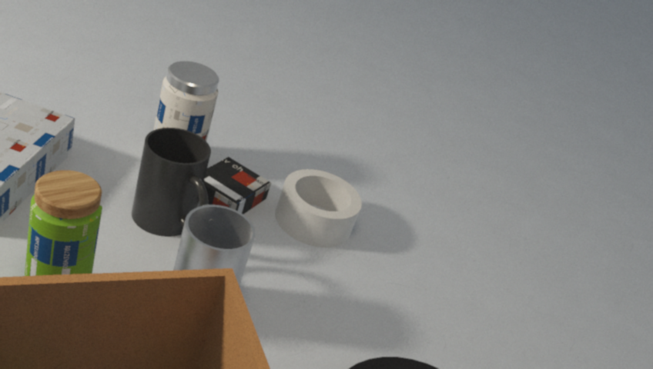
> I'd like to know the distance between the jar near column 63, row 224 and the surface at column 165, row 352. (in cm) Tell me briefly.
About 15.0 centimeters apart.
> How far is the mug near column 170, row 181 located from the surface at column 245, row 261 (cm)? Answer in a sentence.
That's roughly 14.5 centimeters.
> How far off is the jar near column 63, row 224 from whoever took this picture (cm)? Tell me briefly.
Looks like 62.7 centimeters.
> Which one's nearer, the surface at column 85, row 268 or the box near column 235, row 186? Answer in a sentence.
The surface at column 85, row 268 is in front.
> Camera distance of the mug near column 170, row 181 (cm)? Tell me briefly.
Roughly 78.4 centimeters from the viewpoint.
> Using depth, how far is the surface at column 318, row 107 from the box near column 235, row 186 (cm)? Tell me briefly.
35.6 centimeters
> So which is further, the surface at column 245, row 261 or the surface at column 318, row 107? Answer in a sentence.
That's the surface at column 318, row 107.
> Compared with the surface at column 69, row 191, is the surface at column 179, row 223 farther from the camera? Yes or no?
yes
